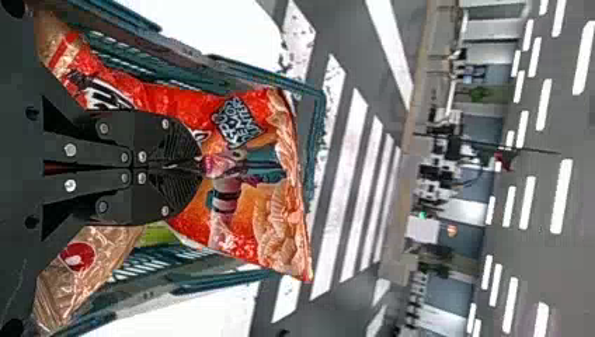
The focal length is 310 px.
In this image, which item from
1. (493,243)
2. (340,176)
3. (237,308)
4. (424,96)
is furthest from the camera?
(493,243)

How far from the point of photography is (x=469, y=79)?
1325.0cm

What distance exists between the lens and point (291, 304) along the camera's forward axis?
266.3 centimetres

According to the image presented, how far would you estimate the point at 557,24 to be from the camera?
7138 mm

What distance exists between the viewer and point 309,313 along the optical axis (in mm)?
3114

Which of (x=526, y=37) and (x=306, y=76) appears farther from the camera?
(x=526, y=37)

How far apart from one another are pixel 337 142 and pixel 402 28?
2562mm

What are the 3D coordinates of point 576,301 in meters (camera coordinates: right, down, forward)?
(3.565, 1.721, 3.877)

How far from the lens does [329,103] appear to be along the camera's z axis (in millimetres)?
2684

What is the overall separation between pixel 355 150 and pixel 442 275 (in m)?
12.20

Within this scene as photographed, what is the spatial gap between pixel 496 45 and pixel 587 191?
11.37m

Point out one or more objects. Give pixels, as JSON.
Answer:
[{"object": "red bag", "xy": [166, 101]}]

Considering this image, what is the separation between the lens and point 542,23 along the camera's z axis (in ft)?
29.42

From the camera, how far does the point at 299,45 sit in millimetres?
2065

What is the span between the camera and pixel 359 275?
15.654 ft

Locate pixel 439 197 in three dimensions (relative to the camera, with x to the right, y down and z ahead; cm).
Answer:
(413.9, 88.0, 883.0)

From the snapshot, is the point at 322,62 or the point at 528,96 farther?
the point at 528,96

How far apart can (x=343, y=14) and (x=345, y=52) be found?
329mm
